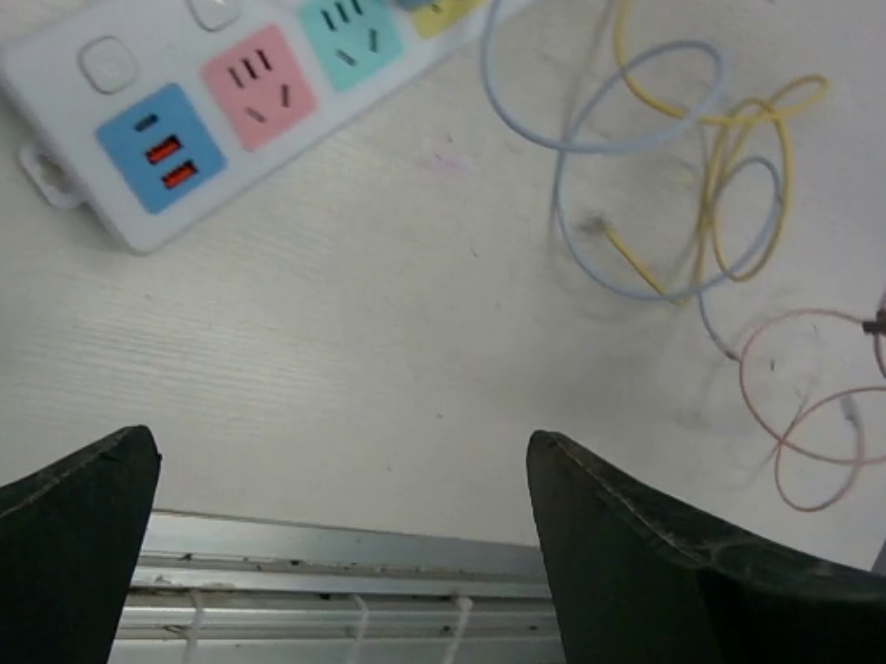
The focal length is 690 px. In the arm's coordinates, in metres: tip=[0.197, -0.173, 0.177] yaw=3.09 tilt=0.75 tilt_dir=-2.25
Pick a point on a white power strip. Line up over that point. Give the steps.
White power strip: pixel (187, 84)
Where the gripper would land: (169, 302)
Gap right in the picture: about 0.006 m
Gap up in the picture: about 0.082 m
Picture right, in the arm's axes = (cos(yaw), sin(yaw)) = (cos(3.09), sin(3.09)) = (-0.999, 0.052)
Picture up, in the arm's axes = (-sin(yaw), cos(yaw)) = (-0.052, -0.999)
Move = gap right * picture right + gap up * picture up = 0.006 * (-0.999, 0.052) + 0.082 * (-0.052, -0.999) = (-0.010, -0.082) m
Target = tip + move = (0.197, -0.173) + (-0.010, -0.082) = (0.187, -0.255) m
Distance to move = sqrt((-0.010)^2 + (-0.082)^2) = 0.083 m
Lined up to begin with (within 0.02 m)? 0.083 >= 0.02, so no
